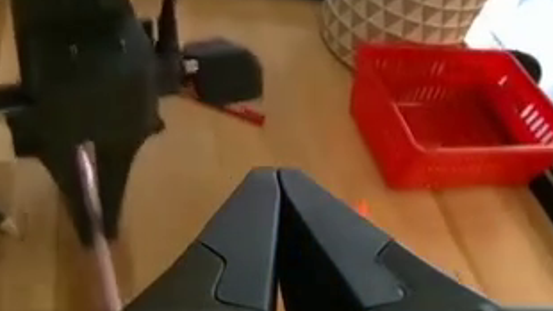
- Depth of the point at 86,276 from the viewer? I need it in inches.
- About 12.5 in.
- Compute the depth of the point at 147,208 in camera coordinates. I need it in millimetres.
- 360 mm, roughly.
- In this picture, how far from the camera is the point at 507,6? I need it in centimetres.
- Somewhere near 270.8 cm.
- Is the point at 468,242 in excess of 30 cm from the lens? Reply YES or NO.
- YES
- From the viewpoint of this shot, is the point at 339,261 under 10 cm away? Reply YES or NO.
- YES
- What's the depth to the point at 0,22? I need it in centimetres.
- The depth is 42.6 cm.
